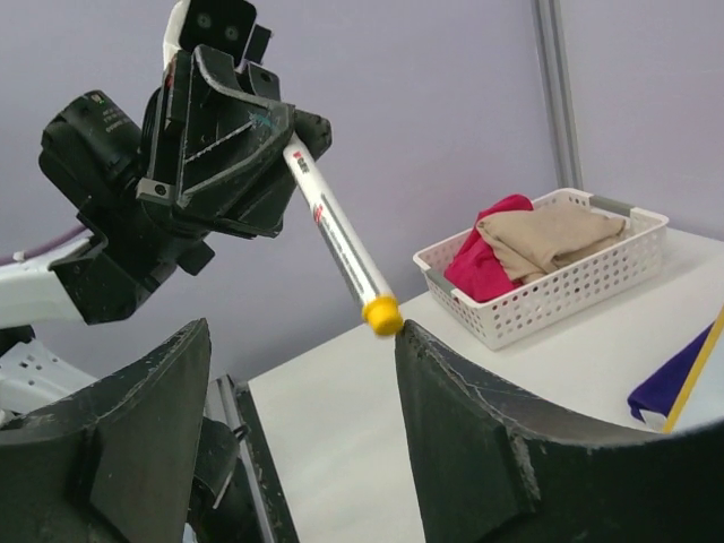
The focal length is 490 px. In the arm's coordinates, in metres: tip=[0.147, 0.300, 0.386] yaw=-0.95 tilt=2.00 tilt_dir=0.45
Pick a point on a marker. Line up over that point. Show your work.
Marker: at (368, 285)
Spot straight below the gripper: below the image
Gap right in the image ≈ 0.024 m
Gap up in the image ≈ -0.006 m (measured in the arm's xy plane; from this camera angle, the point appears above the landing spot)
Image right, in the arm's axes = (cos(yaw), sin(yaw)) = (cos(-0.95), sin(-0.95)) = (0.582, -0.813)
Image up, in the arm's axes = (-sin(yaw), cos(yaw)) = (0.813, 0.582)
Move = gap right × image right + gap up × image up = 0.024 × (0.582, -0.813) + (-0.006) × (0.813, 0.582) = (0.009, -0.023) m
New position = tip + move = (0.147, 0.300) + (0.009, -0.023) = (0.156, 0.277) m
Distance to move = √(0.009² + (-0.023)²) = 0.025 m
Lined up before the move (within 0.02 m)? 0.025 ≥ 0.02, so no
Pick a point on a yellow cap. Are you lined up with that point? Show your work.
Yellow cap: at (381, 311)
Spot straight below the gripper: below the image
Gap right in the image ≈ 0.025 m
Gap up in the image ≈ -0.014 m (measured in the arm's xy plane; from this camera angle, the point appears above the landing spot)
Image right, in the arm's axes = (cos(yaw), sin(yaw)) = (cos(-0.95), sin(-0.95)) = (0.582, -0.813)
Image up, in the arm's axes = (-sin(yaw), cos(yaw)) = (0.813, 0.582)
Move = gap right × image right + gap up × image up = 0.025 × (0.582, -0.813) + (-0.014) × (0.813, 0.582) = (0.003, -0.028) m
New position = tip + move = (0.147, 0.300) + (0.003, -0.028) = (0.150, 0.272) m
Distance to move = √(0.003² + (-0.028)²) = 0.028 m
Lined up (within 0.02 m)? 0.028 ≥ 0.02, so no
